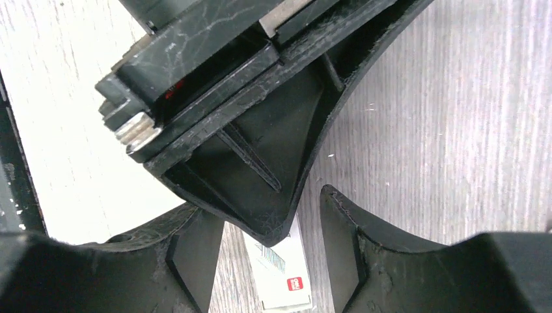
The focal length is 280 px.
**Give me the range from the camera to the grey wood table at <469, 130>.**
~6.1 inches.

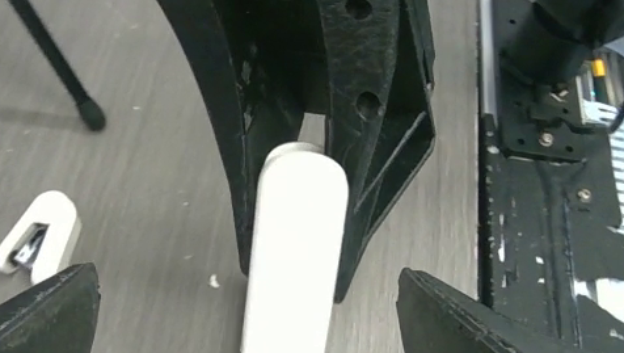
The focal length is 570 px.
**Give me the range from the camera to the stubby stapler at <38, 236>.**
~15.1 inches.

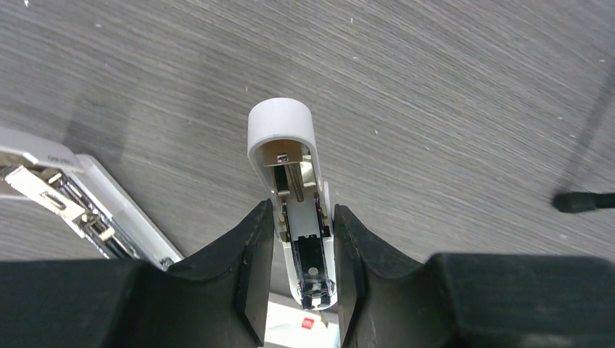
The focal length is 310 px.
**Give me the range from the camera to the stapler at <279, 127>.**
~4.0 inches.

